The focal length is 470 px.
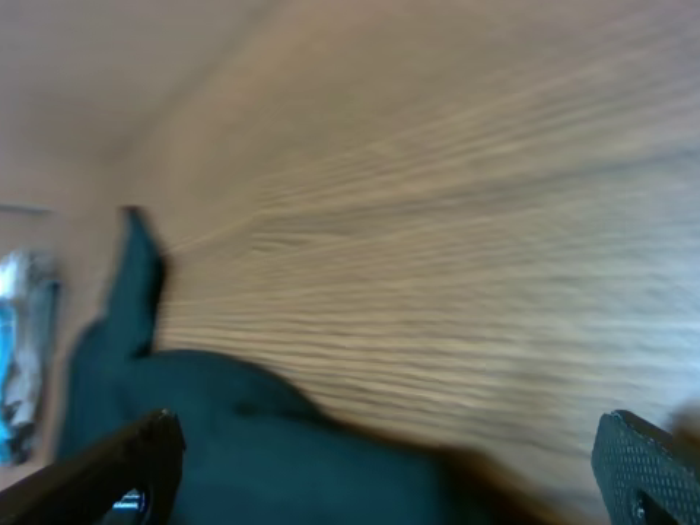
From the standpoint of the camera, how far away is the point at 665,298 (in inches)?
4.28

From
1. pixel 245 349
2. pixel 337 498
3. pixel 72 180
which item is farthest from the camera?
pixel 72 180

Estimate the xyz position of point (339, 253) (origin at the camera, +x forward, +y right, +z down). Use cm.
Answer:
(21.3, -0.4, -0.4)

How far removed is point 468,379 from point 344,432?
0.062 metres

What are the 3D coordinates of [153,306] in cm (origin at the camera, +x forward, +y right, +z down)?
(39.1, -15.5, 3.6)

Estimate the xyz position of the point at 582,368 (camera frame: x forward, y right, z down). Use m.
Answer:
(0.121, 0.062, 0.028)

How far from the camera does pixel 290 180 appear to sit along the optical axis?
0.258 m

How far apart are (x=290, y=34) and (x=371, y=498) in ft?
0.842

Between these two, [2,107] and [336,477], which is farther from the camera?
[2,107]

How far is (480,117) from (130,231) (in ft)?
1.324

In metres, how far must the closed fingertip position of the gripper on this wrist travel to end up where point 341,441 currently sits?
0.091

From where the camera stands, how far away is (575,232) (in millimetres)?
130

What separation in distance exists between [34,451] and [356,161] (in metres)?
0.640

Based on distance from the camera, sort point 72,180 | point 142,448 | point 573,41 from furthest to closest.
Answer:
point 72,180 > point 573,41 > point 142,448

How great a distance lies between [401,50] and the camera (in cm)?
20.4

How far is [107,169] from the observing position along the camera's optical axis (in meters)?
0.606

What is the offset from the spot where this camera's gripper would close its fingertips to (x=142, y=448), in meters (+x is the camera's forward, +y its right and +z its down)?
(-0.012, -0.043, -0.003)

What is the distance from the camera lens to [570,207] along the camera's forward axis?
13.2 centimetres

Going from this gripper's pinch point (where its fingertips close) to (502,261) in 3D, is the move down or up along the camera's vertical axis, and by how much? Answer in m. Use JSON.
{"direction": "up", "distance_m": 0.035}

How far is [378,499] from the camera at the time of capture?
0.156 m

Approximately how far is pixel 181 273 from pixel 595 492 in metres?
0.308

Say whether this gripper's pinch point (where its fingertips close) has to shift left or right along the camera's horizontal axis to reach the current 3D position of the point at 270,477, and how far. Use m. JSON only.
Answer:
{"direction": "left", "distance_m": 0.041}

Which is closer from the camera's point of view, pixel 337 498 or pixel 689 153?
pixel 689 153

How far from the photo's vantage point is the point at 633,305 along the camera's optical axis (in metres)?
0.114

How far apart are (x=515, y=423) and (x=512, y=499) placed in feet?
0.069

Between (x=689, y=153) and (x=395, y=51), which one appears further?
(x=395, y=51)

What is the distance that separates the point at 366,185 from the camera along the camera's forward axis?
20.6cm
